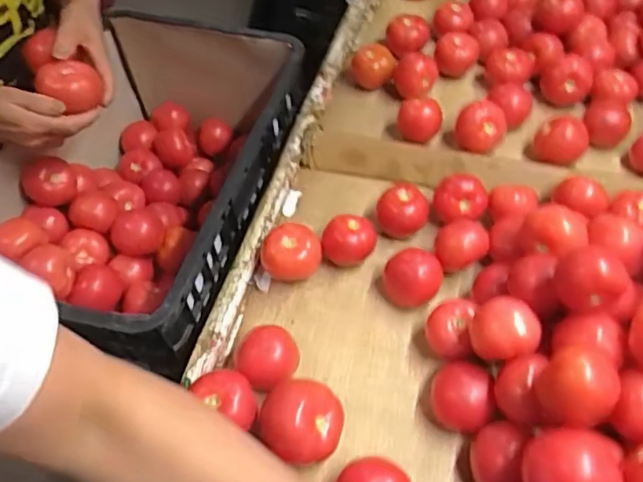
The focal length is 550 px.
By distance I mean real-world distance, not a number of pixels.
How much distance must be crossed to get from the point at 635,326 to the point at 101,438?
0.42 meters

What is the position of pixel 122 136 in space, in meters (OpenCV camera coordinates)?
(-0.338, -0.178, 0.952)

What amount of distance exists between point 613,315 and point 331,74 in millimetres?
560

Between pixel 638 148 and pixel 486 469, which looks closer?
pixel 486 469

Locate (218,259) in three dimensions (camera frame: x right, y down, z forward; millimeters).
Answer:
(-126, 23, 684)

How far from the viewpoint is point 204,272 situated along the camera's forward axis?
644 millimetres

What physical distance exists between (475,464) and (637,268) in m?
0.26

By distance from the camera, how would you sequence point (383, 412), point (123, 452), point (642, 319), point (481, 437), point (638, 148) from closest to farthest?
point (123, 452)
point (642, 319)
point (481, 437)
point (383, 412)
point (638, 148)

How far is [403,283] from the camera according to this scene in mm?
605

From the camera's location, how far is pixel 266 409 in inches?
19.72

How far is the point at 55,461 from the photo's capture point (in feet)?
1.06

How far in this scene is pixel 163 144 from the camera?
93.2 cm

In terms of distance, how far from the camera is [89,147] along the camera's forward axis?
1000 millimetres

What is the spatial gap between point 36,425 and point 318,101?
1.966ft

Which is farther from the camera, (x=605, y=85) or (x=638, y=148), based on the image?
(x=605, y=85)

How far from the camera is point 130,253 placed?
2.551 ft

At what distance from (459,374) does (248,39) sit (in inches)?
22.48

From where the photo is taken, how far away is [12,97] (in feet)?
2.03

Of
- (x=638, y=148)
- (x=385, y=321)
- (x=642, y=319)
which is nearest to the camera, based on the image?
(x=642, y=319)

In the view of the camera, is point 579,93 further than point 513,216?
Yes

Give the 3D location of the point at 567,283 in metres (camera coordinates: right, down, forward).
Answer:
(0.224, 0.039, 0.490)

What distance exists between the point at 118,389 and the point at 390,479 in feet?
0.83

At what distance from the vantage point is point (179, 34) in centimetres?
86.1
